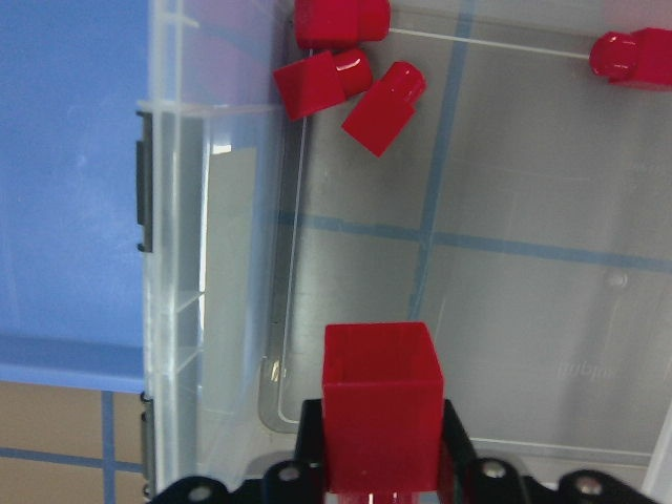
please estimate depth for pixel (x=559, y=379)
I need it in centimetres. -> 39.4 cm
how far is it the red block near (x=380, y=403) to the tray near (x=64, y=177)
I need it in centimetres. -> 31.5 cm
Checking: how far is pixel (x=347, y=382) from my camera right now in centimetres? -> 13.0 cm
